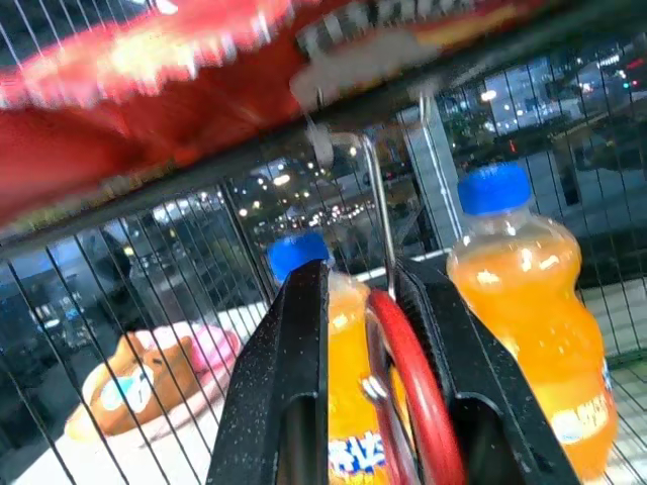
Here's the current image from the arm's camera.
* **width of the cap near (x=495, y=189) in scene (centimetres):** 2.9
